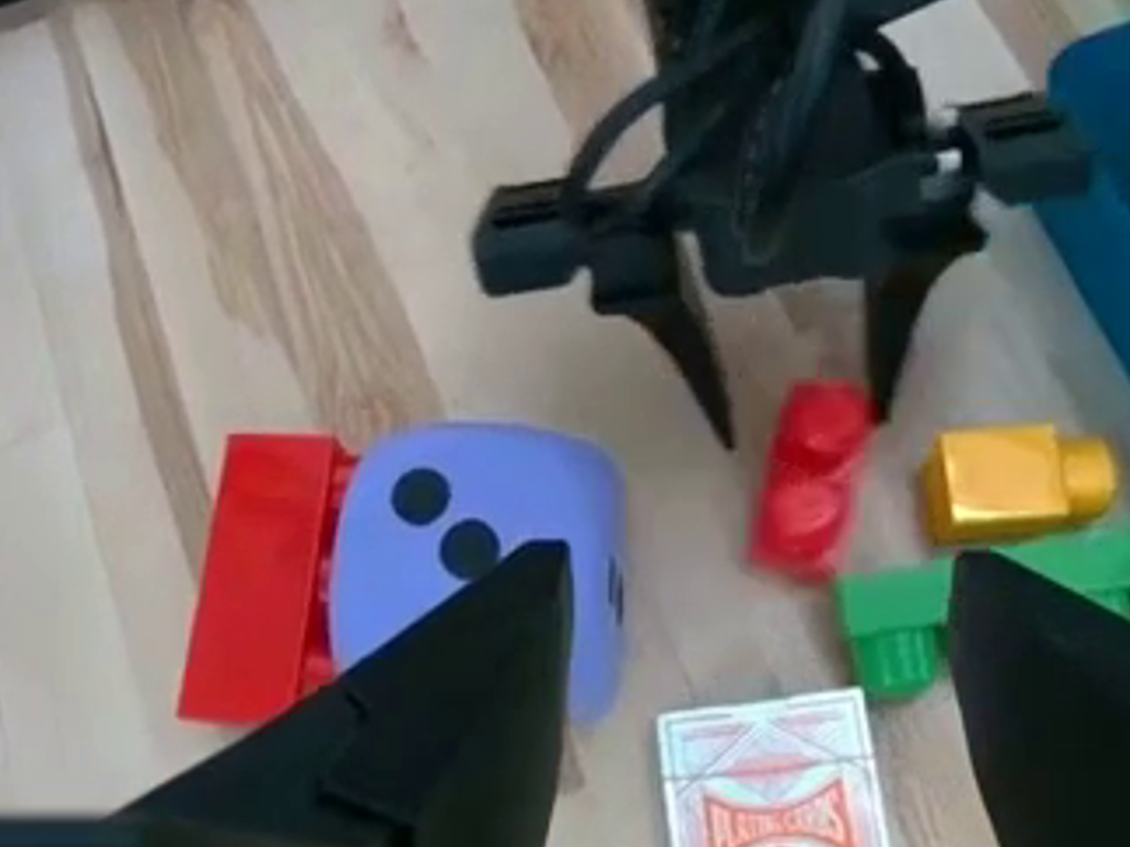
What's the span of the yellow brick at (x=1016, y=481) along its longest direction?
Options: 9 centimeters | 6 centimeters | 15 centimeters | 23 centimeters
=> 6 centimeters
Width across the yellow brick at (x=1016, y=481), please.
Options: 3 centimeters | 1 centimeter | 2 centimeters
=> 3 centimeters
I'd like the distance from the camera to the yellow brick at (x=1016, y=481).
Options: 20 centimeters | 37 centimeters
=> 37 centimeters
